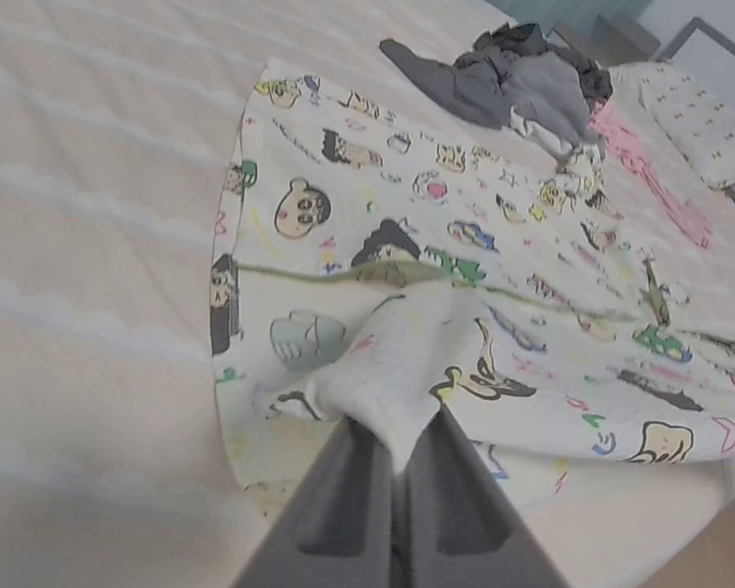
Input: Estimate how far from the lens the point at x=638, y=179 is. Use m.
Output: Roughly 0.750 metres from the viewpoint.
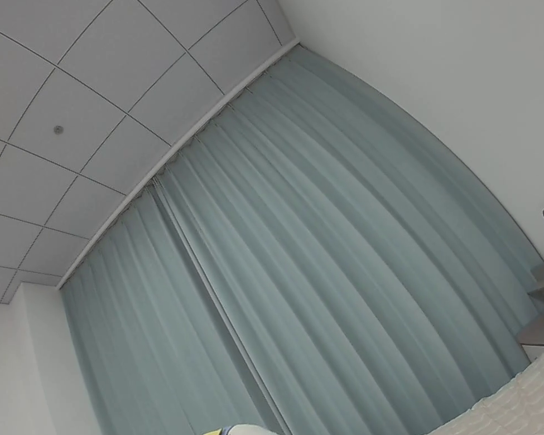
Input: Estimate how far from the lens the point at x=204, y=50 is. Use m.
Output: Roughly 1.943 metres from the viewpoint.
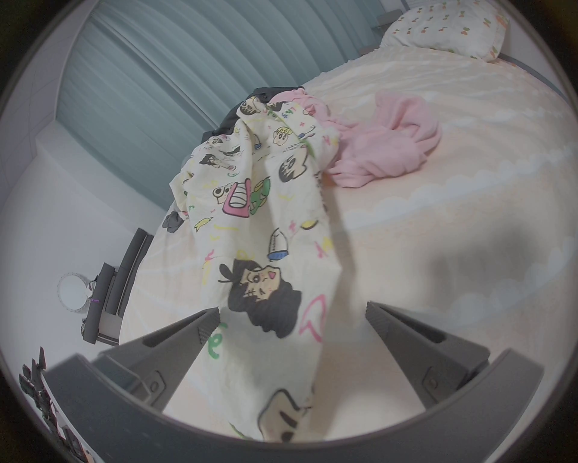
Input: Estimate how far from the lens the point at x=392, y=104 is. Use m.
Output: Roughly 0.116 metres from the viewpoint.
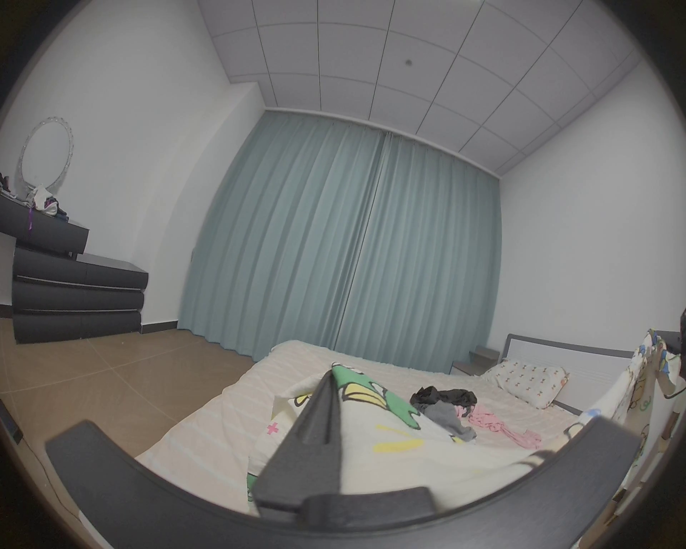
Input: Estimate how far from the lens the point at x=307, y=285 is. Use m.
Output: Roughly 1.650 metres from the viewpoint.
